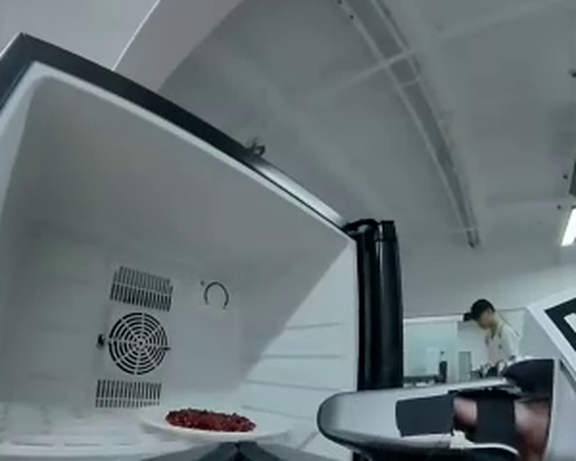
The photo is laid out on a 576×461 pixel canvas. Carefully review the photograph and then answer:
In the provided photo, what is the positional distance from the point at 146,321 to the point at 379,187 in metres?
3.739

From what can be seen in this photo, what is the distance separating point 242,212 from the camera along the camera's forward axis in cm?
30.9

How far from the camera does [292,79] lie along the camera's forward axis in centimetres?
253.9

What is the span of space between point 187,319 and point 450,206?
436.5cm

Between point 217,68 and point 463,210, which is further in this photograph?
point 463,210

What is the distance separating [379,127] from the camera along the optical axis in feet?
9.754

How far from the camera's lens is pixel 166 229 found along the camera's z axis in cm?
32.6

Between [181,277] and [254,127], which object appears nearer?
[181,277]

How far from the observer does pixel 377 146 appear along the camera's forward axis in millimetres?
3194

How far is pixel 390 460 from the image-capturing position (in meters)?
0.116

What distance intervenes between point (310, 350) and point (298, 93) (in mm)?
2689

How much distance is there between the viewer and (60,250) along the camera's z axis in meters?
0.280

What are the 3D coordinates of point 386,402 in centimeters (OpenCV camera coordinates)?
(5.4, 8.4, 13.0)

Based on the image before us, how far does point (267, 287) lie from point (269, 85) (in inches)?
100.43

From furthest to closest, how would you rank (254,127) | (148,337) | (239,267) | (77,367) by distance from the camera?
(254,127), (239,267), (148,337), (77,367)

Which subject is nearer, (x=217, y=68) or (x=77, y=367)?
(x=77, y=367)

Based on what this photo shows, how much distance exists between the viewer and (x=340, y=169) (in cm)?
353.4

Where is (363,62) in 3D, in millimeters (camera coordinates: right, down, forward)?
(641, -1385, 2371)

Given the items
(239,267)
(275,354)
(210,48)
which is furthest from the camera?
(210,48)

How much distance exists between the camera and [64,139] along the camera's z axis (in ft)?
0.603

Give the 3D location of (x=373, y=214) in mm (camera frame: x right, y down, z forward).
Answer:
(1217, -252, 4265)

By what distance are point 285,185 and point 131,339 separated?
0.254 meters

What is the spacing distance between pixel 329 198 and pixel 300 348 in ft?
12.175
